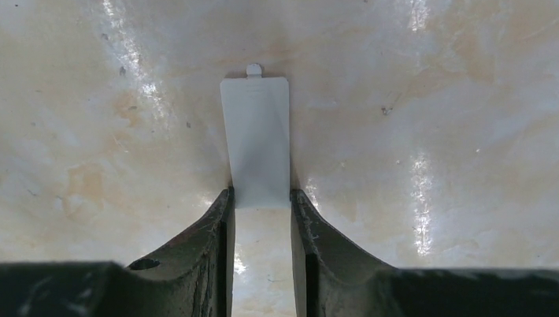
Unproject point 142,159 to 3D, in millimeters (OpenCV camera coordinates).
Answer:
(-57, 0, 141)

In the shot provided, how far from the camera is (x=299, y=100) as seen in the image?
0.12 m

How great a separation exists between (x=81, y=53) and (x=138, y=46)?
0.069ft

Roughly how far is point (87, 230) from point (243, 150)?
9.6cm

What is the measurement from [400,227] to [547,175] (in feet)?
0.21

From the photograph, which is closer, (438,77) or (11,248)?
(438,77)

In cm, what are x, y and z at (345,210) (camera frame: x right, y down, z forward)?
(3.0, 2.4, 15.5)

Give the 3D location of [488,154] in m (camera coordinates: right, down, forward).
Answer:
(0.083, -0.001, 0.135)

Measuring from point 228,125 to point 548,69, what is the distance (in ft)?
0.37

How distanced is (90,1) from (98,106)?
3.8 cm

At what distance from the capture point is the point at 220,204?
0.396 ft

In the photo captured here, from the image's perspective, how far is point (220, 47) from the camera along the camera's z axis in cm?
11.2

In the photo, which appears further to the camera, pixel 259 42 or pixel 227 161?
pixel 227 161

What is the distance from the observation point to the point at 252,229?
6.46 inches

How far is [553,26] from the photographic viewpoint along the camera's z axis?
0.347 ft

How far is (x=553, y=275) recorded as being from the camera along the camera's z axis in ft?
0.11

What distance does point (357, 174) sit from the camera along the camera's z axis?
14.3 cm

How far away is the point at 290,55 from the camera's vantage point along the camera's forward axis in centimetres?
11.3

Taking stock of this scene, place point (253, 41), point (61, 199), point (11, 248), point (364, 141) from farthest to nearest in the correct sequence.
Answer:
point (11, 248) > point (61, 199) > point (364, 141) > point (253, 41)

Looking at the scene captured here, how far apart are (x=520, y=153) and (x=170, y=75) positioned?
137 millimetres

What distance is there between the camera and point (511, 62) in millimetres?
113

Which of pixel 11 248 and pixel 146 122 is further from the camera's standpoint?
pixel 11 248

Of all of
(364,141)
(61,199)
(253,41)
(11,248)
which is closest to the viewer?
(253,41)
